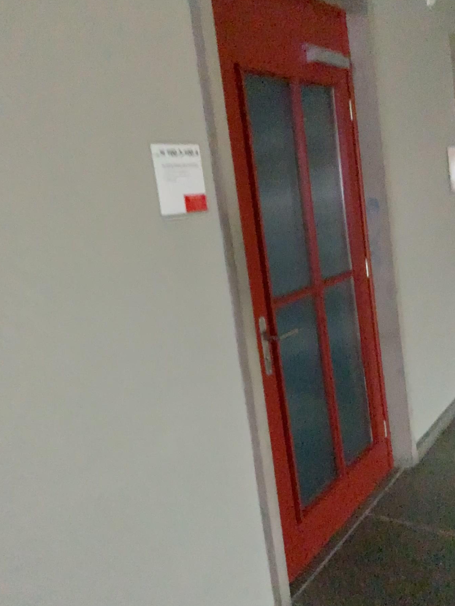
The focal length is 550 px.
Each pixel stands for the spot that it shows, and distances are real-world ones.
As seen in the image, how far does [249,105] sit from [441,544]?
1.93 meters

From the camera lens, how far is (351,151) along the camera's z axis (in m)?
2.67

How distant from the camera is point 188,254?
1671 millimetres

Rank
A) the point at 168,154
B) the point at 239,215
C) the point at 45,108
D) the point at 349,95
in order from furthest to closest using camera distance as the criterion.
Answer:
the point at 349,95, the point at 239,215, the point at 168,154, the point at 45,108

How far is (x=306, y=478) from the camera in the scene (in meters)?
2.48

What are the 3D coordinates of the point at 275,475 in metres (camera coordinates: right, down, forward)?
(0.17, 0.63, 1.99)

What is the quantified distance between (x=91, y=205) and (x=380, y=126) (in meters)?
1.89

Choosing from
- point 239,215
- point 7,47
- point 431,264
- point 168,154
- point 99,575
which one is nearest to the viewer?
point 7,47

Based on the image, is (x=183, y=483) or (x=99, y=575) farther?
(x=183, y=483)

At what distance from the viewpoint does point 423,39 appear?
3.39 meters

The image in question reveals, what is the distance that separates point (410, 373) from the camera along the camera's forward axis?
126 inches

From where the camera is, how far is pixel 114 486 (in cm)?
144

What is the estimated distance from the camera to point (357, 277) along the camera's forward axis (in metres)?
2.77

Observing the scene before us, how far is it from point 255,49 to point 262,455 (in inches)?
59.1

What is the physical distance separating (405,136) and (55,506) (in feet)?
9.04

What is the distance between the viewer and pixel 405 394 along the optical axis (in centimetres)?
310

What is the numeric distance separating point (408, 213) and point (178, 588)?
2.41m

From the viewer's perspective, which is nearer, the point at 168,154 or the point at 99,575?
the point at 99,575

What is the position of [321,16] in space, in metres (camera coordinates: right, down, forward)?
(0.43, -1.32, 2.49)

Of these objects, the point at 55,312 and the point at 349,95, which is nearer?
the point at 55,312

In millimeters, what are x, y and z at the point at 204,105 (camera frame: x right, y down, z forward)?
(-75, -628, 1722)

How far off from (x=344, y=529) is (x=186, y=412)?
1263 mm

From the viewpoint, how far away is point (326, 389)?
2656mm
